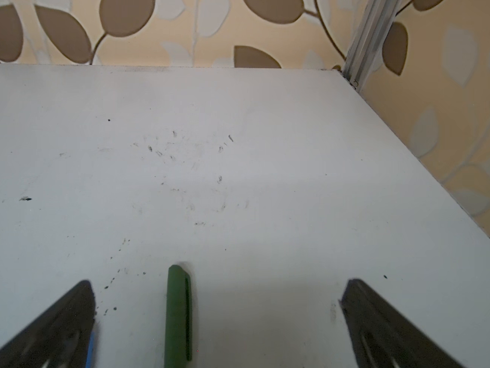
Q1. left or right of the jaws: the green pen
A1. left

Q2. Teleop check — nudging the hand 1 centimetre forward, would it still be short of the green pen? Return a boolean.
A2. true

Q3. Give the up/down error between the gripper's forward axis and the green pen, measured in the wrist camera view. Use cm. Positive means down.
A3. +8.0

